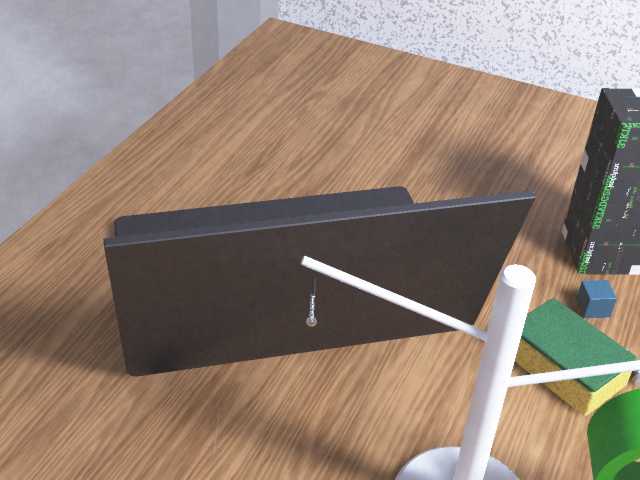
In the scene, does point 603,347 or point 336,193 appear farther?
point 336,193

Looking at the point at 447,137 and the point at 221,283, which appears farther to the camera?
the point at 447,137

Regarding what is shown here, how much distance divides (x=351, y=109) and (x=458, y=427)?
1.769 ft

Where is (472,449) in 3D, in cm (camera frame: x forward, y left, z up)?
(66.3, -11.4, -15.6)

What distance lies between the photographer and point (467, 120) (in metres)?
1.195

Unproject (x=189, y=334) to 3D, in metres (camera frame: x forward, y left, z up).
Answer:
(0.785, 0.115, -0.083)

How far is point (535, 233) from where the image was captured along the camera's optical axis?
3.334ft

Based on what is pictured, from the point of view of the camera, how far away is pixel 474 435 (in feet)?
2.141

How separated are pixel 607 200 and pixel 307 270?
0.349m

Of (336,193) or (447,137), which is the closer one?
(336,193)

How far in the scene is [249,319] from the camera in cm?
78.5

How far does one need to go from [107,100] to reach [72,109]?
0.326 feet

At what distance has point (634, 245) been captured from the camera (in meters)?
0.940

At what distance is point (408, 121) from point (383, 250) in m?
0.486

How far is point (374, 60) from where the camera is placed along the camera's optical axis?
1312 millimetres

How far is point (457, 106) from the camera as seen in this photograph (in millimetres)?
1222

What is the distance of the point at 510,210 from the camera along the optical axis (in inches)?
28.55
